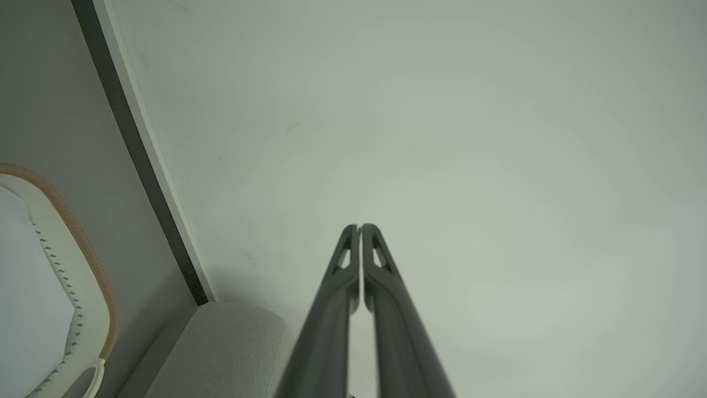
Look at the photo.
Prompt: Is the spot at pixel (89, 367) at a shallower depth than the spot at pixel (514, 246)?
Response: Yes.

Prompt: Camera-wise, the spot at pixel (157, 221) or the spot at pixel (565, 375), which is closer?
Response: Going with the spot at pixel (157, 221).

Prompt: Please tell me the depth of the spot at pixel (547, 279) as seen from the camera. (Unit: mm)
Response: That's 761 mm.

